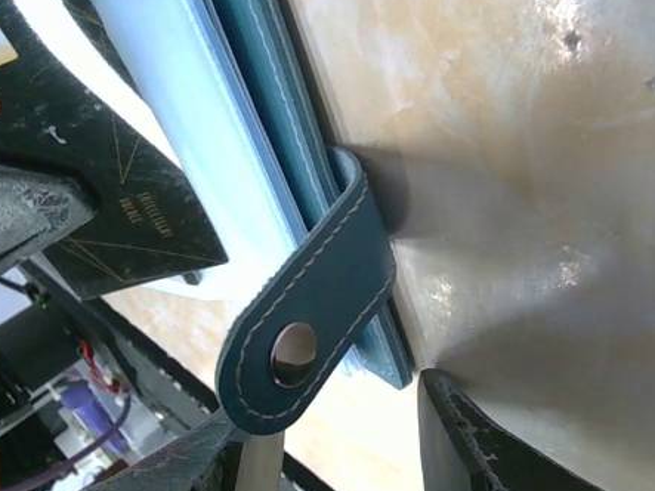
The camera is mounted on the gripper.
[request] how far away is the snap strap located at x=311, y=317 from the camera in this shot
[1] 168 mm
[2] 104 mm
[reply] [2] 104 mm
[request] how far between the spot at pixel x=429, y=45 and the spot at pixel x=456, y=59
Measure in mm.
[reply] 5 mm
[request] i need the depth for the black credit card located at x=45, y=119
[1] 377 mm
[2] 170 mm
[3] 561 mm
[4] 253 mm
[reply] [2] 170 mm
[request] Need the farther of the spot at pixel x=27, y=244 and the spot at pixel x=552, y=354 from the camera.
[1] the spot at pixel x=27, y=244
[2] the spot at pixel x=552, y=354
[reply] [1] the spot at pixel x=27, y=244
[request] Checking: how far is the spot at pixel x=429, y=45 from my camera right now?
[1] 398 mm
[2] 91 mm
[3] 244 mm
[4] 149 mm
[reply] [2] 91 mm
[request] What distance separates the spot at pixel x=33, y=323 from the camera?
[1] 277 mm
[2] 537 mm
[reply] [2] 537 mm
